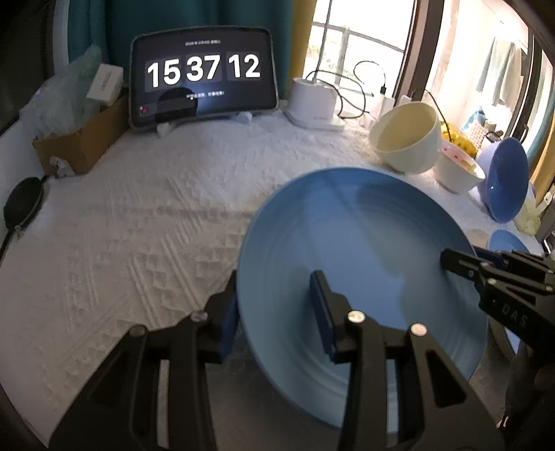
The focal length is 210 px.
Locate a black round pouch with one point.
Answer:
[23,205]

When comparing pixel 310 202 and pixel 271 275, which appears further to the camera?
pixel 310 202

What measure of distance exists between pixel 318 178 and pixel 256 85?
254 millimetres

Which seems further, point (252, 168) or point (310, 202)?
point (252, 168)

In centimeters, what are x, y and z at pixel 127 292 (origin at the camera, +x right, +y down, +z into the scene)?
(-10.7, 5.0, 12.0)

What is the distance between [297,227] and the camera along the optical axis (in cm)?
14.4

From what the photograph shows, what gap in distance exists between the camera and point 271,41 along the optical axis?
11.01 inches

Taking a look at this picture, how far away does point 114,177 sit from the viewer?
0.198m

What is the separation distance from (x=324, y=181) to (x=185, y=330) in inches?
5.57

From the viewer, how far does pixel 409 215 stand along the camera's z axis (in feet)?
0.559

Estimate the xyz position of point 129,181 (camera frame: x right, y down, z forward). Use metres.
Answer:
(-0.165, -0.048, 0.196)

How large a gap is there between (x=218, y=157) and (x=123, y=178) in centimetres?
12.0

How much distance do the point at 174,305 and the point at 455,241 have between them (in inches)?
9.35

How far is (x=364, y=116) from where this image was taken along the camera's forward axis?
1.243 feet

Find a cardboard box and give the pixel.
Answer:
(83, 139)

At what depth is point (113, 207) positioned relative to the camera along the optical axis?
16.9 centimetres

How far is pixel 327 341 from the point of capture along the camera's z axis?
75 mm

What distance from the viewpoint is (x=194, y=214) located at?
0.177 m

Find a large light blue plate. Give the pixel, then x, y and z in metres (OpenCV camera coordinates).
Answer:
(364,264), at (0.065, 0.029, 0.144)
